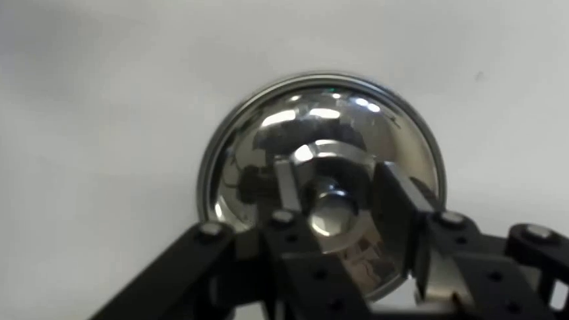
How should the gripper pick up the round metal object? Close the fingers gently around the raised knob in the middle and lift straight up.
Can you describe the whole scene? A polished, silver-coloured round lid lies on a plain whitish surface, with lights and dark shapes reflected in it. Black gripper fingers with visible screws come in from the bottom of the view and are positioned around the lid's central knob. The image is a little blurry, and no other objects stand out on the surface.
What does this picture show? A black gripper is reaching over a shiny, round metal lid with a knob in the middle, on a pale surface.
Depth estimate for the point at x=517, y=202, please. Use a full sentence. From where the picture was taken, the point at x=517, y=202 is about 8 inches away.
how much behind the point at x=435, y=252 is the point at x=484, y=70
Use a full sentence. The difference in camera distance, the point at x=484, y=70 minus the point at x=435, y=252, is 3 inches.
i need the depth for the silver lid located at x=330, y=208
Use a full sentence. The silver lid located at x=330, y=208 lies at roughly 7 inches from the camera.
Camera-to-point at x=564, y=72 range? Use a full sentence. The point at x=564, y=72 sits 8 inches from the camera.
